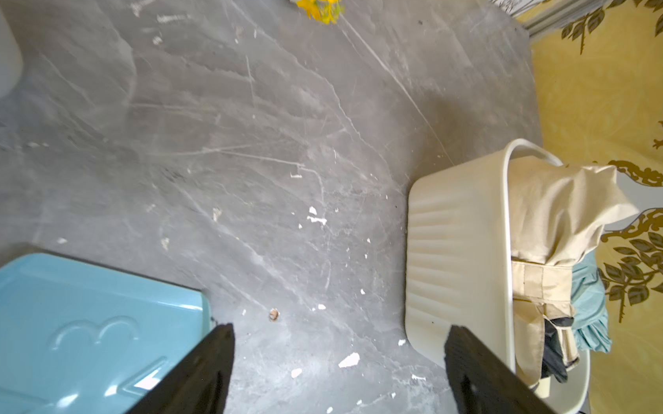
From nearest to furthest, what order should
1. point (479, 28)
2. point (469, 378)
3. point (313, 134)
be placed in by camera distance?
point (469, 378) → point (313, 134) → point (479, 28)

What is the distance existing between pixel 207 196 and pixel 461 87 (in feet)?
1.462

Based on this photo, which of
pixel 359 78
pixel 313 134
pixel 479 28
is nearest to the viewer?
pixel 313 134

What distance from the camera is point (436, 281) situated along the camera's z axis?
0.942 feet

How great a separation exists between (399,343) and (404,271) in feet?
0.266

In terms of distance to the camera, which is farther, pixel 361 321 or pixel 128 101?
pixel 361 321

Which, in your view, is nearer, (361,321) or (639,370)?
(361,321)

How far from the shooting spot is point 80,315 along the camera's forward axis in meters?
0.187

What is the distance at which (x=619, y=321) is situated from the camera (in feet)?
1.784

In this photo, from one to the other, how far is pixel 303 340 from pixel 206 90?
0.795 feet

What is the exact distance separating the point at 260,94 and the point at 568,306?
33.5 cm

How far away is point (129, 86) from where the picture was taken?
210mm

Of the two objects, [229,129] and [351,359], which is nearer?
[229,129]

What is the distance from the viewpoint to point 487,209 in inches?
9.57

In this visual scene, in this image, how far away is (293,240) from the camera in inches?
10.69

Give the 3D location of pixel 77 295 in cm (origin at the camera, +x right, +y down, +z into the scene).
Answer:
(-17.3, 5.6, 18.6)

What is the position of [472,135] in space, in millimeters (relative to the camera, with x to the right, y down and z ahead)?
(251, -119, 456)

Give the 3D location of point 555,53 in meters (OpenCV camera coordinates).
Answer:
(0.558, -0.359, 0.624)

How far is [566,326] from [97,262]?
1.203ft

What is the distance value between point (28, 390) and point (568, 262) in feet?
1.283

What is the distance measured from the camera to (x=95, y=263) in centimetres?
19.4

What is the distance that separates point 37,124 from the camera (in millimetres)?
183

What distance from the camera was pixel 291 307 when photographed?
0.870 ft
